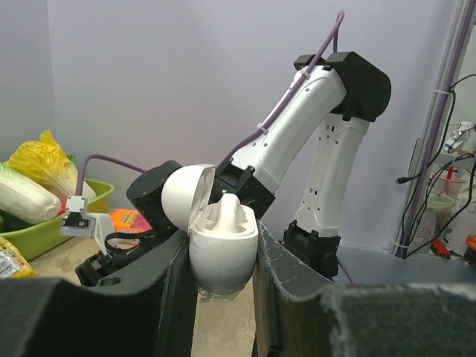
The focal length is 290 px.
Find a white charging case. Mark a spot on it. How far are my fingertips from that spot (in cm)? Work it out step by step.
Where the fingertips would meet: pixel (226, 228), depth ~ 14.8 cm
White charging case: pixel (222, 228), depth ~ 10.9 cm
Forward = object depth - fingertip depth = 10.9 - 14.8 = -3.9 cm
Right of the fingertips ~ 0.0 cm
Down from the fingertips ~ -0.6 cm
Distance = sqrt(forward**2 + right**2 + down**2) = sqrt((-3.9)**2 + 0.0**2 + (-0.6)**2) = 3.9 cm
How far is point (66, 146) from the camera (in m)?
0.873
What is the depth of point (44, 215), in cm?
54.2
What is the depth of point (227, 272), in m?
0.101
